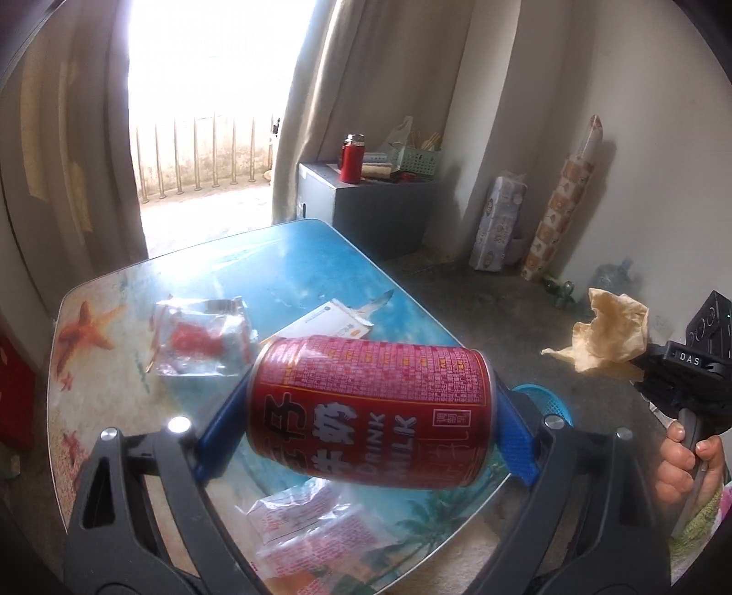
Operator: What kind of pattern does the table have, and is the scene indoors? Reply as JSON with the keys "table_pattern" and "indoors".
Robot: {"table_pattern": "beach and sea", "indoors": true}
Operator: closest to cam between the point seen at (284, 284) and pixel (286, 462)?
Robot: pixel (286, 462)
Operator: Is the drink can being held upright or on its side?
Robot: On its side
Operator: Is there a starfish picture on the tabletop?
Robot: Yes, the tabletop has starfish printed on it.
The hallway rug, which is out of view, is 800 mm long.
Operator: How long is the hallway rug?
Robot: 800 mm
